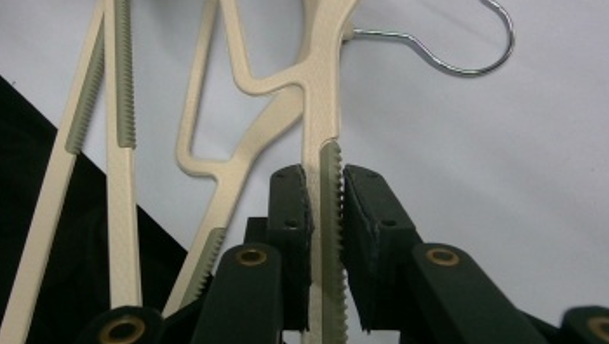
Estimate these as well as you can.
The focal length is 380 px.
1. How far is the point at (455, 124) from me, looking through this camera?
17.3 cm
2. Work out how far the point at (590, 99) is from the camera's viewpoint.
17.5 cm
3. Let me check the distance from the point at (455, 124) to the point at (590, 99).
6.3 cm
4. What's the depth to the point at (373, 119)?
17.5 cm
5. From the camera, how far is the point at (213, 152)?
17.1 cm
6. Find the distance between the point at (352, 82) and the camera.
18.0 cm
7. what depth is the point at (604, 39) at
18.4 cm
8. How far does the point at (206, 11) lie from the point of view of this shot?
19.2 cm
